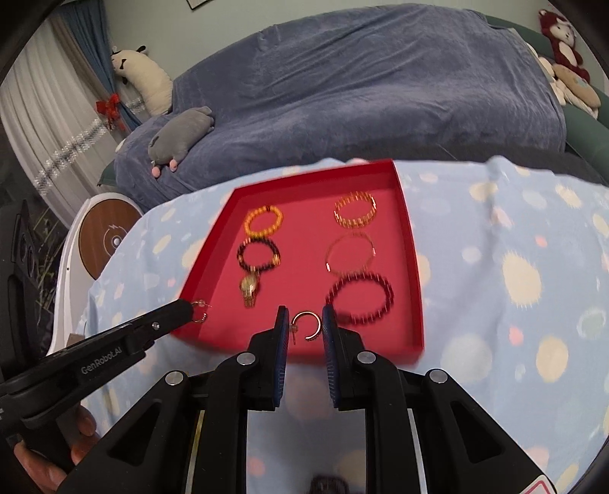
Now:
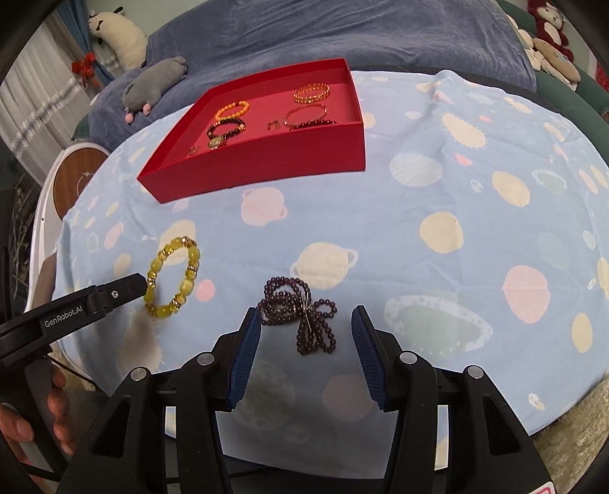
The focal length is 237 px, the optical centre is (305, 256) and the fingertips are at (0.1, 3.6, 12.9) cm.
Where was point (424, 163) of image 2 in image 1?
[476, 351]
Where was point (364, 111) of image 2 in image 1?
[418, 253]
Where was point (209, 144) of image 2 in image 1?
[241, 285]
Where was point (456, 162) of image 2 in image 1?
[508, 342]
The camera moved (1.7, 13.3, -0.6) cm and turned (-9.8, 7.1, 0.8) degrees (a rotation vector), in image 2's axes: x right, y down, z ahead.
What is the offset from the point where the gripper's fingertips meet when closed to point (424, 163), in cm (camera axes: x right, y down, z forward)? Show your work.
In image 1: (476, 351)
Lens distortion: too large to triangulate
Estimated depth ≈ 18.2 cm
Right of the camera ≈ 10.7 cm
Down from the camera ≈ -8.4 cm
From the fingertips = (right, down, depth) - fingertips = (10.7, -8.4, 18.2) - (0.1, 3.6, 12.9) = (10.6, -12.0, 5.3) cm
If I closed now, would that point be between the fingertips? no
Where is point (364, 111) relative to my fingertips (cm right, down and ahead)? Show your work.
In image 1: (418, 253)
Lens distortion: too large to triangulate
Estimated depth ≈ 24.9 cm
Right of the camera ≈ 7.3 cm
Down from the camera ≈ -18.1 cm
From the fingertips = (right, down, depth) - fingertips = (7.3, -18.1, 24.9) - (0.1, 3.6, 12.9) = (7.2, -21.7, 12.0) cm
If I closed now, would that point be between the fingertips? no
